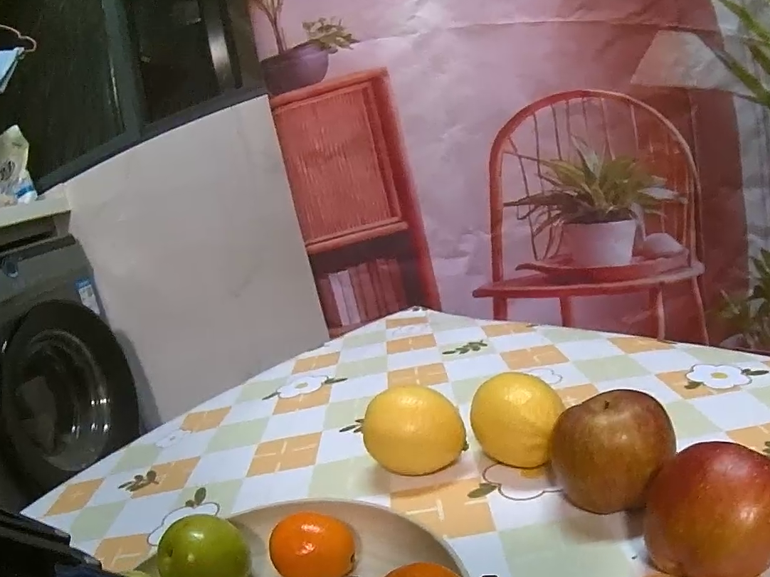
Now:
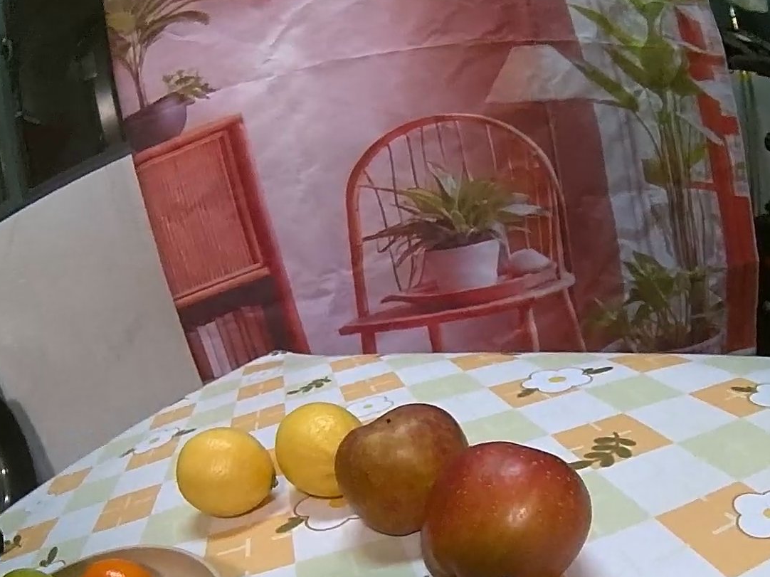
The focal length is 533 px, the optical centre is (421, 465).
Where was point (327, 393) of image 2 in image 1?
[486, 357]
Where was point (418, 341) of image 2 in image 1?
[550, 312]
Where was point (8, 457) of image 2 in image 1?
[110, 386]
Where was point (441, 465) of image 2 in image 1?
[660, 454]
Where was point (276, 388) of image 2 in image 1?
[428, 346]
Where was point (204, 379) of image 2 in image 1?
[332, 326]
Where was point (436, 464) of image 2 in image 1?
[655, 452]
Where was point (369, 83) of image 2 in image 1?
[517, 50]
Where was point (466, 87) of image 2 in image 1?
[611, 65]
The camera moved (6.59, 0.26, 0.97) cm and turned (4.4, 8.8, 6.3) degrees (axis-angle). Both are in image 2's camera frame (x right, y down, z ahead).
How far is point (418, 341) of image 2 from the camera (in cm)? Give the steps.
In image 1: (550, 312)
Lens distortion: too large to triangulate
Depth ~ 96.8 cm
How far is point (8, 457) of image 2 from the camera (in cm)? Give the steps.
In image 1: (110, 386)
Lens distortion: too large to triangulate
Depth ~ 101.6 cm
